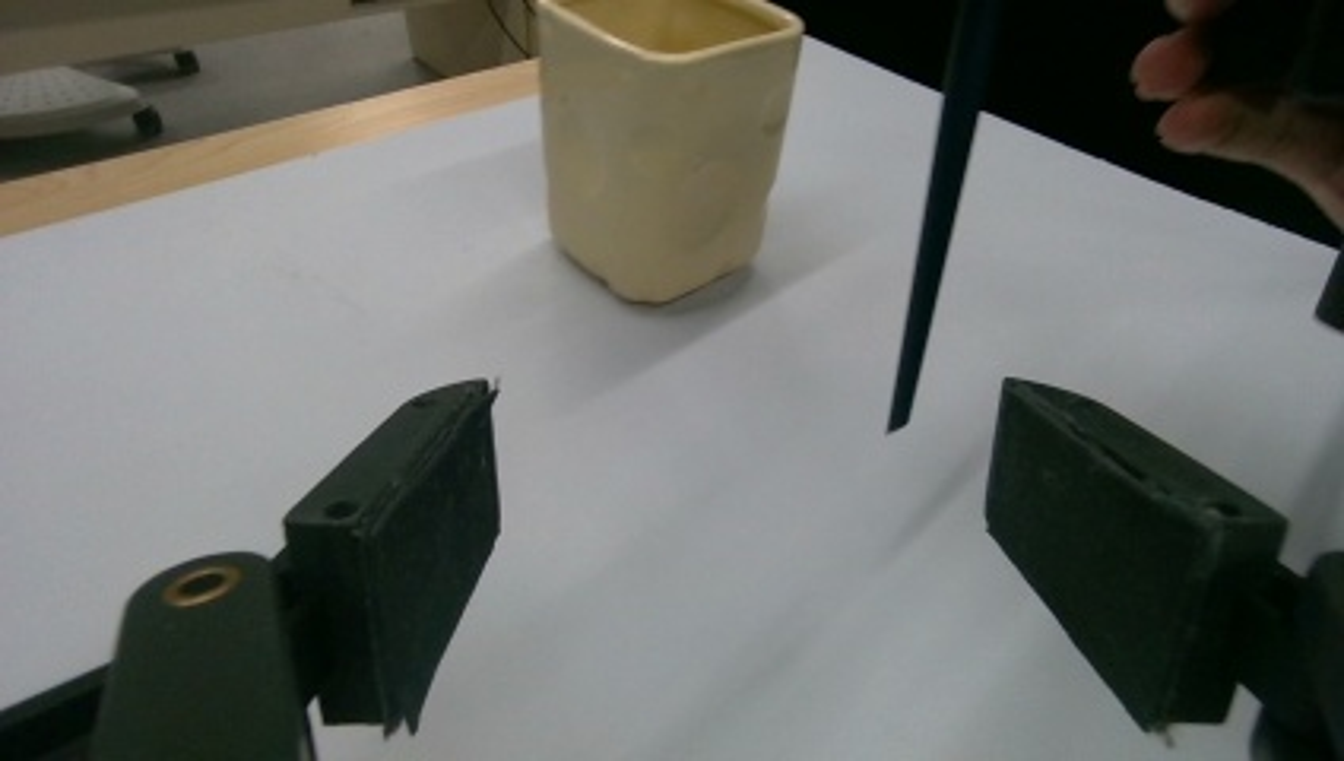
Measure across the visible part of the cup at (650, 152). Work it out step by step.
Real size ~ 9.3 cm
Opposite edges: (546, 152), (778, 152)
Size in the image = 778 - 546 = 232 px
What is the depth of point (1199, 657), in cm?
6.6
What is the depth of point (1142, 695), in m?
0.071
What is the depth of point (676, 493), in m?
0.234
